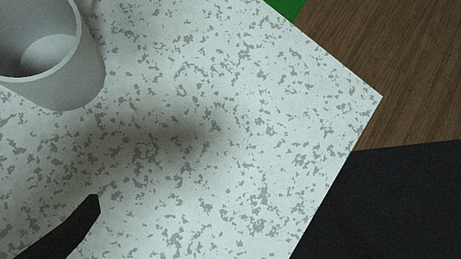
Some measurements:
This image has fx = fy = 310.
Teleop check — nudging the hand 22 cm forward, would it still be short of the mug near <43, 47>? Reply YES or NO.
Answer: NO
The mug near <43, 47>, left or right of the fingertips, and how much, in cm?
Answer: Estimate: 16.4 cm left.
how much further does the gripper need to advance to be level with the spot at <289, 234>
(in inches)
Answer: 5.1 in forward.
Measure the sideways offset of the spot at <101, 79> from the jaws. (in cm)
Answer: Roughly 11.1 cm left.
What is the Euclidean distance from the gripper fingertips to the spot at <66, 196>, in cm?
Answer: 18.6 cm, roughly.
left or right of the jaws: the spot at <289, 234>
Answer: I'm going with right.
